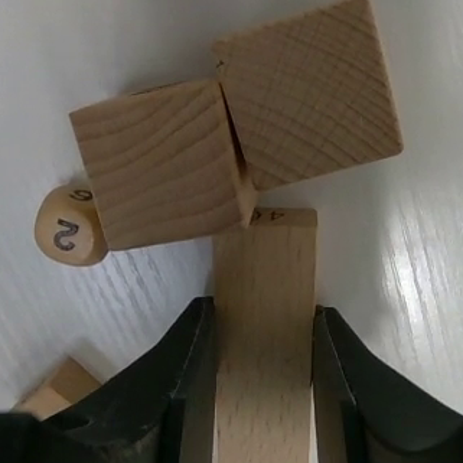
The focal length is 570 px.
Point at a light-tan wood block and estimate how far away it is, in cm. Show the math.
Pixel: (306, 85)
Edges: (231, 114), (386, 72)
Apparent size = sqrt((386 - 231)^2 + (114 - 72)^2) = 161 px
Real size ≈ 2.9 cm
Depth = focal length * real size / apparent size = 570 * 2.9 / 161 = 10.3 cm
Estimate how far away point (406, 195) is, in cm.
13.9
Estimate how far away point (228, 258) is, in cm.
13.3
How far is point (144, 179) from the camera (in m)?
0.11
